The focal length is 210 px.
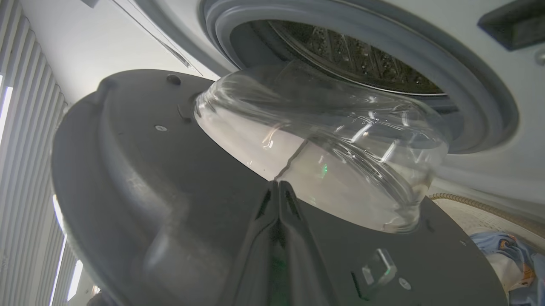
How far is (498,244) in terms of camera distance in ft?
1.13

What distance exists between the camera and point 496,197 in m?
0.32

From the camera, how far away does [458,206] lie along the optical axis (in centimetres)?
41.1

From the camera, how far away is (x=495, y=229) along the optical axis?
1.292 ft

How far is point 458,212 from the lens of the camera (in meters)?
0.42
